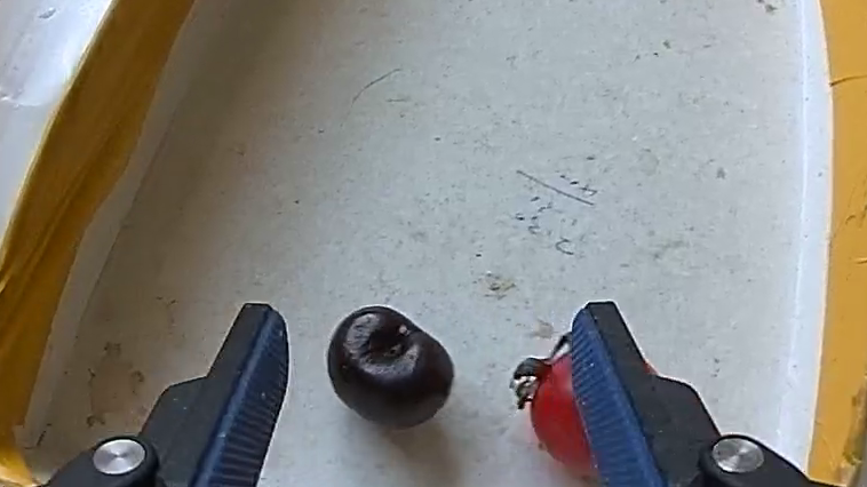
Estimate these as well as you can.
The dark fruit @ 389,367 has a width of 1.1 inches.
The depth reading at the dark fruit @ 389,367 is 5.6 inches.
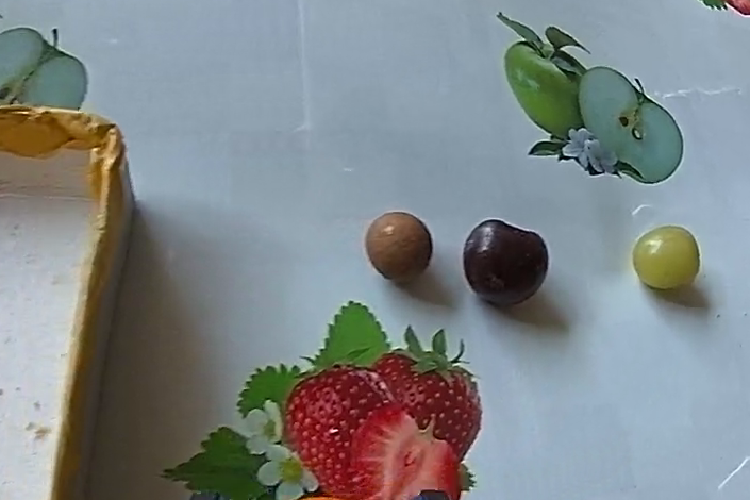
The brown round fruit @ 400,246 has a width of 0.9 inches.
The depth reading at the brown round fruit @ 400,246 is 8.0 inches.
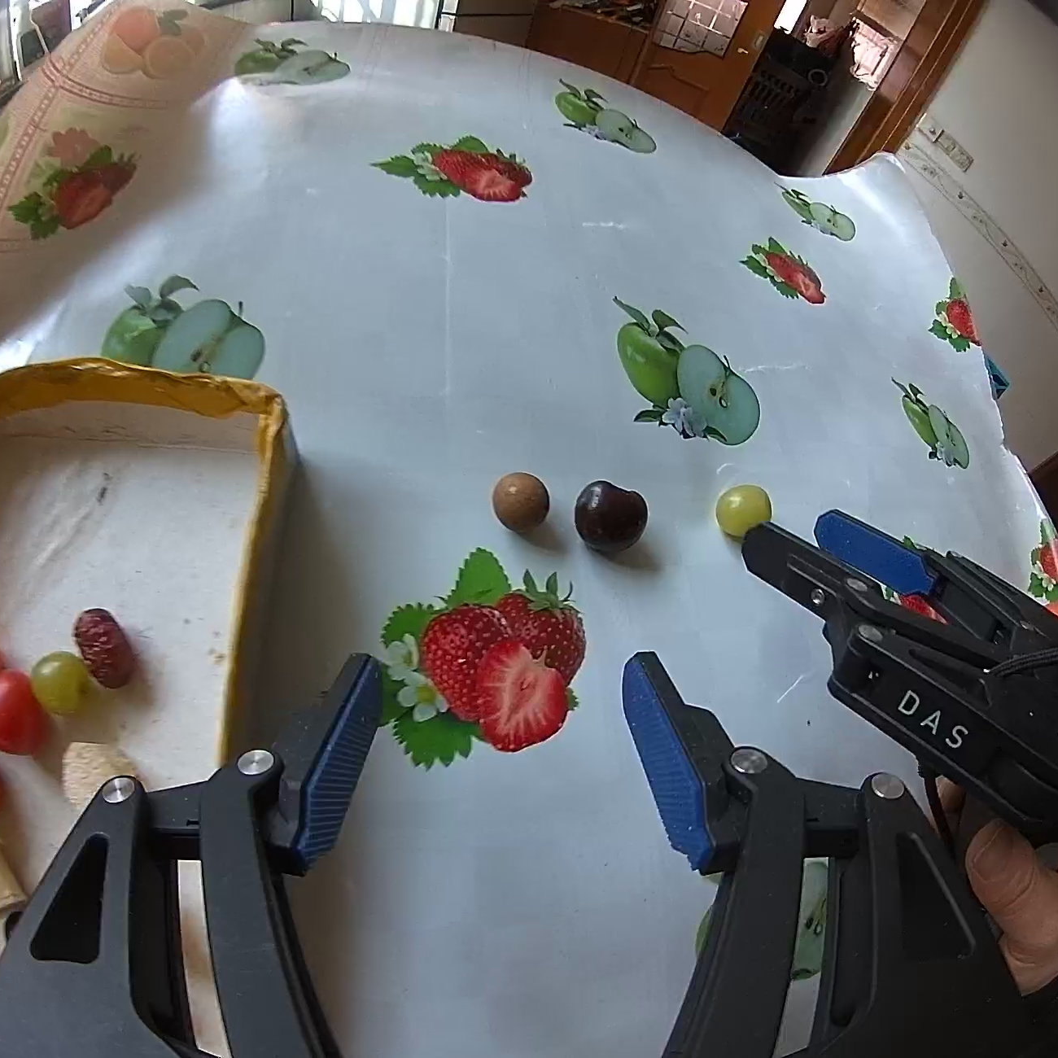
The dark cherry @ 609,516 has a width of 1.1 inches.
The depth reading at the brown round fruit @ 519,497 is 7.2 inches.
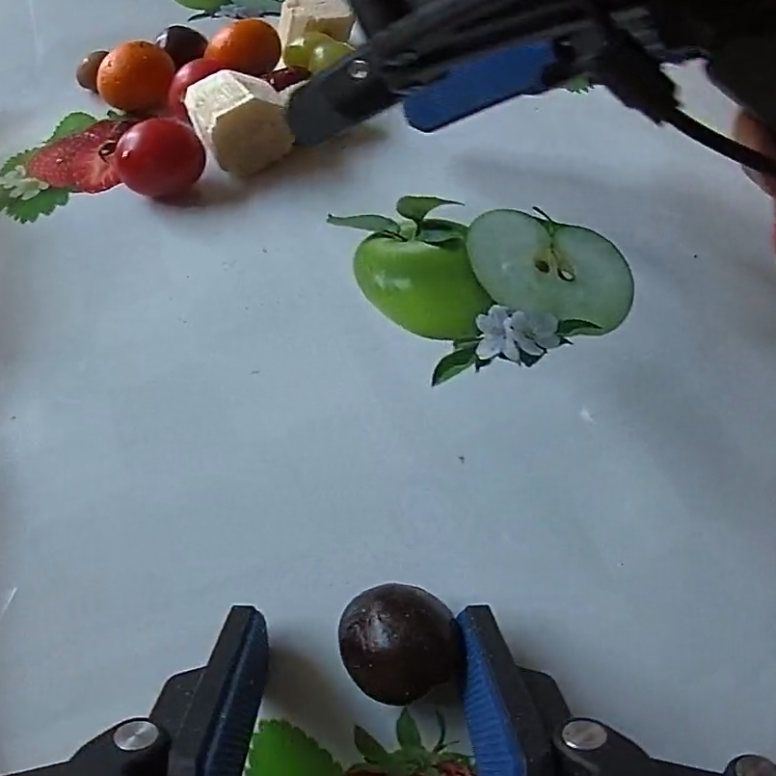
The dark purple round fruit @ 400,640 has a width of 1.0 inches.
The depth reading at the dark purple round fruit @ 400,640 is 4.4 inches.
